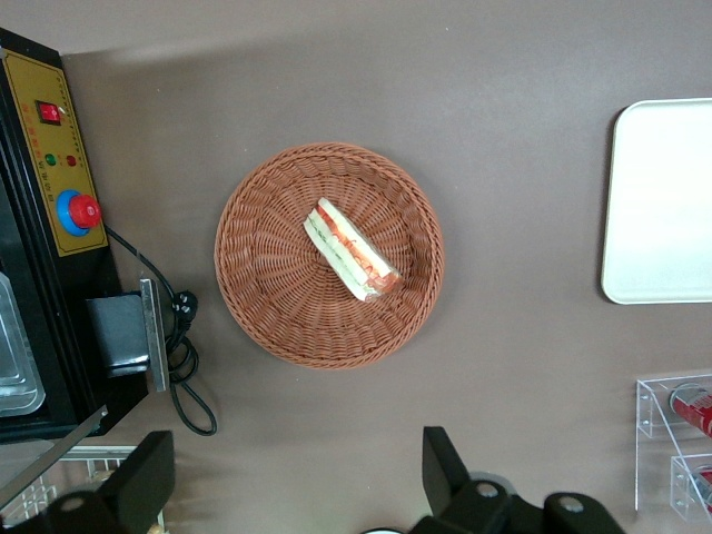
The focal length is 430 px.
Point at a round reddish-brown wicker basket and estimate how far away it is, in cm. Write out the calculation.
Pixel: (283, 292)
Edges: (215, 256), (443, 256)
Size in pixels = 443 - 215 = 228 px
Real size: about 28.7 cm
Distance = focal length * real size / size in pixels = 430 * 28.7 / 228 = 54.1 cm
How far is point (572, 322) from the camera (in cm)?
60.3
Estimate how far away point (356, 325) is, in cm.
59.1
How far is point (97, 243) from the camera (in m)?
0.56
